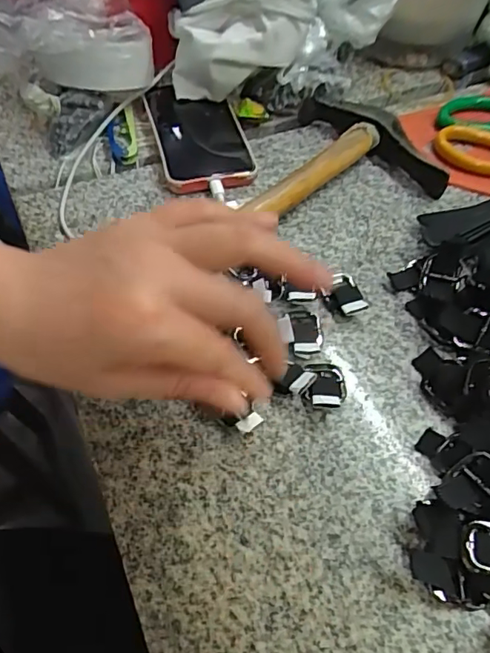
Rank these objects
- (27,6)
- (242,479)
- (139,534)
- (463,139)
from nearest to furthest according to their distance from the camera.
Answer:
1. (139,534)
2. (242,479)
3. (27,6)
4. (463,139)

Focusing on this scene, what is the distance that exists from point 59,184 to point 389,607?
0.396 m

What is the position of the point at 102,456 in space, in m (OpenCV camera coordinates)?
(-0.082, 0.076, 0.277)

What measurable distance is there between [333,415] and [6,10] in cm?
39.6

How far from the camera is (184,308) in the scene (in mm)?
217

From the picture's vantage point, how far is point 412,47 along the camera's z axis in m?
0.566

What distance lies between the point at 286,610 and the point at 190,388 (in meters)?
0.118

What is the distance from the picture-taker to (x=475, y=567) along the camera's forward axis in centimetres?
23.5

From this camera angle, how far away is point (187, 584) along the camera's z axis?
0.233 metres

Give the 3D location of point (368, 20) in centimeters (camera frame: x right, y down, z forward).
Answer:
(10.1, -25.4, 51.6)

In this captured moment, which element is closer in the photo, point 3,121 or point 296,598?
point 296,598

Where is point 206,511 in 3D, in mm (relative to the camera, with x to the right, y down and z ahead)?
(-21, 101, 259)

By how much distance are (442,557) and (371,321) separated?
0.162m

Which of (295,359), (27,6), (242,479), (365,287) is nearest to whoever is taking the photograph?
(242,479)

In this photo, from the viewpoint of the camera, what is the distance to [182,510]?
0.848ft

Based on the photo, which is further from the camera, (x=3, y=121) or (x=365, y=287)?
(x=3, y=121)

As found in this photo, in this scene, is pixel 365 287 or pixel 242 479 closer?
pixel 242 479

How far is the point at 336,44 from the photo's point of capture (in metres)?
0.532

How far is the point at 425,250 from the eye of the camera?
40.8cm

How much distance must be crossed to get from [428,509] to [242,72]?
0.386 m

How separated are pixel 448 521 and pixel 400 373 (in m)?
0.101

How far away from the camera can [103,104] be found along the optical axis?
474 millimetres

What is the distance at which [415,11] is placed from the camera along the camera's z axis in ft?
1.725
